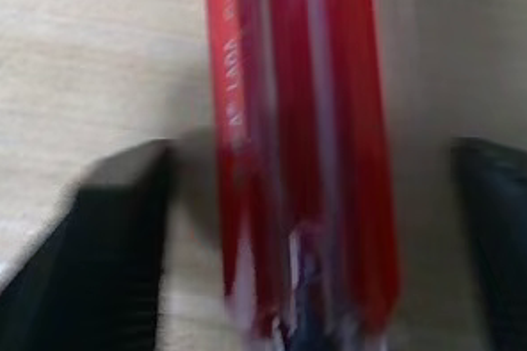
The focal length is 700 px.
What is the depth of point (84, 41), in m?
0.110
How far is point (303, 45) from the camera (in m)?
0.096
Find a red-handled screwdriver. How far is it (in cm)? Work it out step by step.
Position in the image: (303, 132)
Opposite edges: (217, 192), (391, 176)
Apparent span = sqrt((391 - 217)**2 + (192 - 176)**2) = 175 px
True span ~ 2.4 cm
Depth = focal length * true span / apparent span = 700 * 2.4 / 175 = 9.6 cm
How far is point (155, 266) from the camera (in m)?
0.090
